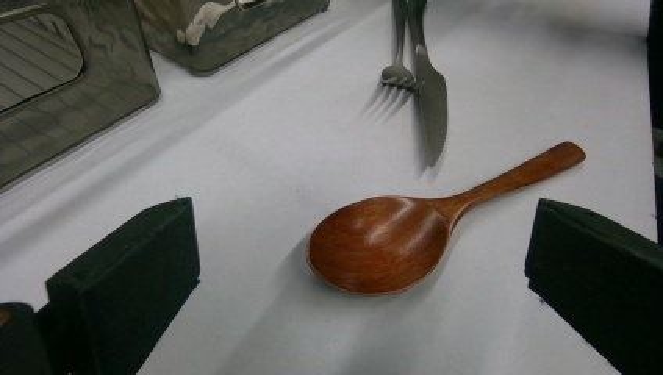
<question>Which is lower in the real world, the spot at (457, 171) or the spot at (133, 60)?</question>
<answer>The spot at (457, 171).</answer>
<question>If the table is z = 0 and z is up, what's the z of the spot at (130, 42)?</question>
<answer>Roughly 40 millimetres.</answer>
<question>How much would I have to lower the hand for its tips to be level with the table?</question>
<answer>Roughly 43 millimetres.</answer>
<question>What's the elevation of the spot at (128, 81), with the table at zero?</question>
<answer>Roughly 22 millimetres.</answer>
